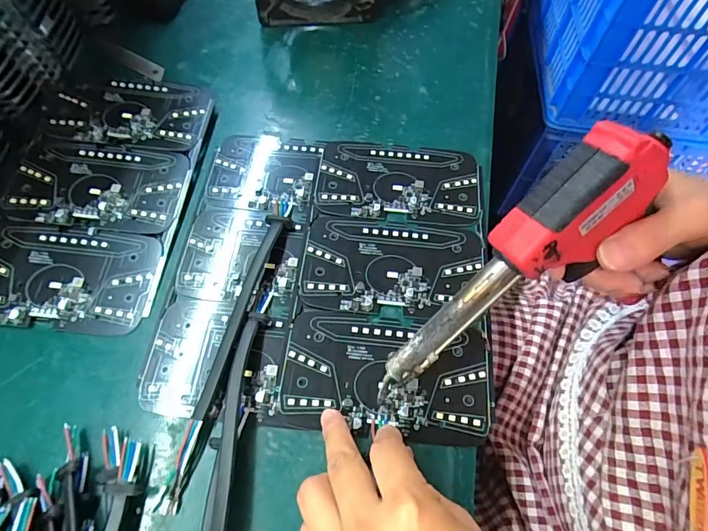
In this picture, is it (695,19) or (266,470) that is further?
(695,19)

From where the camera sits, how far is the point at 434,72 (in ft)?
1.381

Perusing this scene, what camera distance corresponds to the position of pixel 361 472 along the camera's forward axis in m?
0.210

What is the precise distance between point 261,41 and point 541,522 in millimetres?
487

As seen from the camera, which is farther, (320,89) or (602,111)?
(602,111)

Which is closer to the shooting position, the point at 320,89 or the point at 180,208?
the point at 180,208

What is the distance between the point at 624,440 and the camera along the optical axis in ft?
0.882

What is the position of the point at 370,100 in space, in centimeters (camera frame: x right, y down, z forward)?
(1.5, -15.1, 40.4)

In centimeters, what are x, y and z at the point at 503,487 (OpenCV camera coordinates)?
(11.7, 17.4, 34.5)

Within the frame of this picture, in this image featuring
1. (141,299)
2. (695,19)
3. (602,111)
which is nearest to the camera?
(141,299)

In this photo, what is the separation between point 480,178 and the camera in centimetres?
36.3

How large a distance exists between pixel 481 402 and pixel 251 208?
0.219 metres

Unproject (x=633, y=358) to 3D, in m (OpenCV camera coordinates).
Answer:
(0.171, 0.057, 0.271)

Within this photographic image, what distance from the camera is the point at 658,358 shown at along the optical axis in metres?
0.256

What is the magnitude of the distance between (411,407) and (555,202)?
0.479 feet

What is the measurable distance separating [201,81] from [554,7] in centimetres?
81.2

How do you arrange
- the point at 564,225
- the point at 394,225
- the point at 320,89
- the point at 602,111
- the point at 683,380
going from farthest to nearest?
the point at 602,111 > the point at 320,89 > the point at 394,225 > the point at 683,380 > the point at 564,225

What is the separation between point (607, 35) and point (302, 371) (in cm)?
70.5

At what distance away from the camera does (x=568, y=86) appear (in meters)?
0.767

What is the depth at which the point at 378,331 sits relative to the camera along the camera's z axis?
294 millimetres

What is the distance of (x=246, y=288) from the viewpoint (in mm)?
309

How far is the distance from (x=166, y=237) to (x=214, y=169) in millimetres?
72

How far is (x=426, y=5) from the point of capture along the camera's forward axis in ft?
1.571
